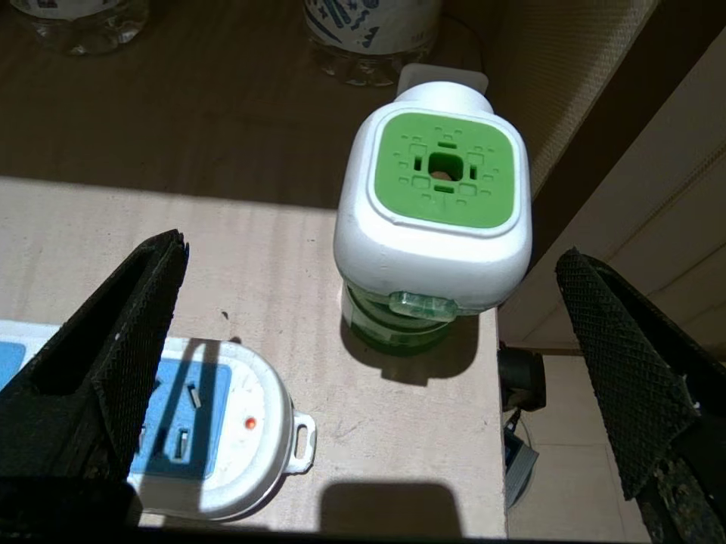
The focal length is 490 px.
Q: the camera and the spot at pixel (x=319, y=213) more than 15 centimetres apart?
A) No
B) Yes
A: B) Yes
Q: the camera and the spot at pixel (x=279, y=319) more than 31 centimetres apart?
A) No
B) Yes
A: A) No
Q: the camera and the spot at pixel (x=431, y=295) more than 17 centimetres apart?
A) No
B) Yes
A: A) No
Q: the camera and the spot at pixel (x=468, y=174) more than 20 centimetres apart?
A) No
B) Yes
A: A) No
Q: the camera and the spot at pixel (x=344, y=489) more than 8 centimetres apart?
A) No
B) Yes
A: B) Yes
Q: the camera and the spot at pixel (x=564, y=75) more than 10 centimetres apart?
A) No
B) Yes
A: B) Yes
